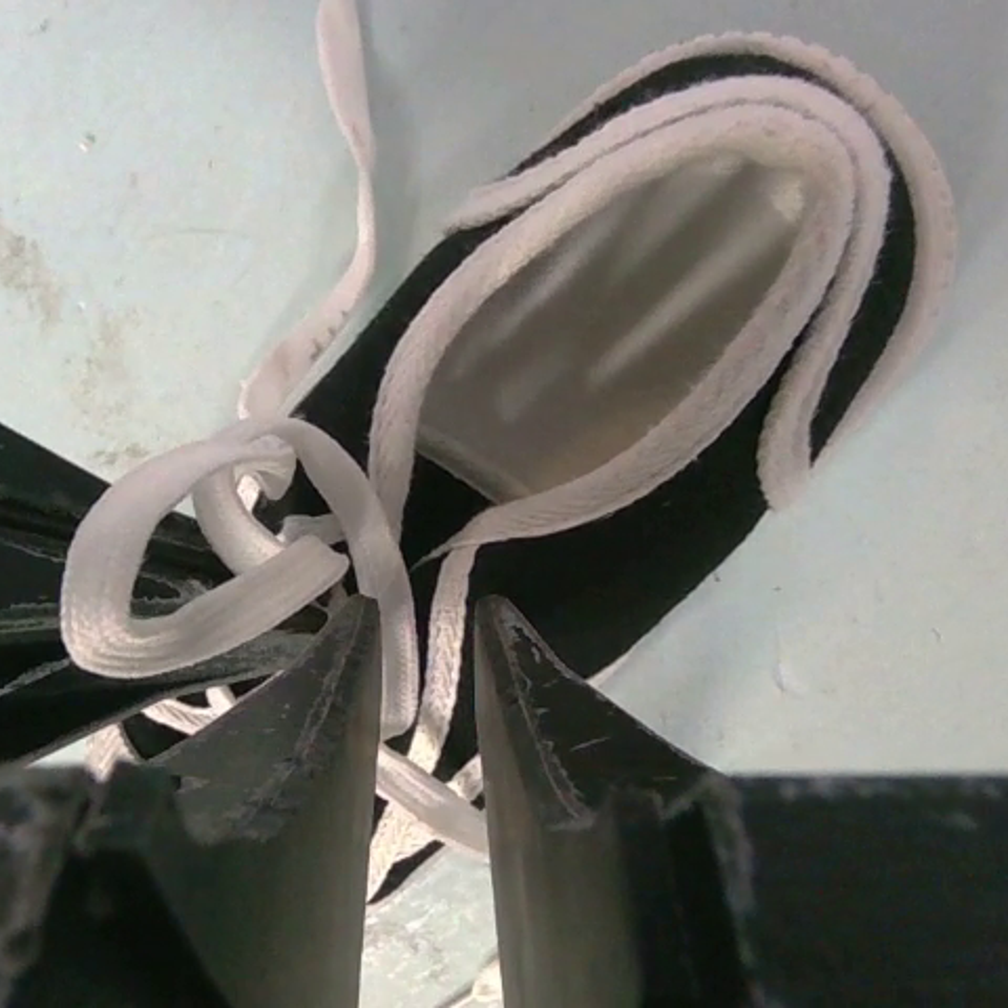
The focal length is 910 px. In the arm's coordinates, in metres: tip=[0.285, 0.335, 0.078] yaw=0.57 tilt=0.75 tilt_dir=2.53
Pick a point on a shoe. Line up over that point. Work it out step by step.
Shoe: at (658, 320)
Where the gripper would land: (425, 612)
Gap right in the picture ≈ 0.036 m
Gap up in the picture ≈ 0.047 m
Picture right, in the arm's axes = (cos(yaw), sin(yaw)) = (cos(0.57), sin(0.57)) = (0.842, 0.540)
Picture up, in the arm's axes = (-sin(yaw), cos(yaw)) = (-0.540, 0.842)
Move = gap right × picture right + gap up × picture up = 0.036 × (0.842, 0.540) + 0.047 × (-0.540, 0.842) = (0.005, 0.059) m
Goal = tip + move = (0.285, 0.335) + (0.005, 0.059) = (0.290, 0.394) m
Distance to move = √(0.005² + 0.059²) = 0.059 m
Already lined up (within 0.02 m)? 0.059 ≥ 0.02, so no
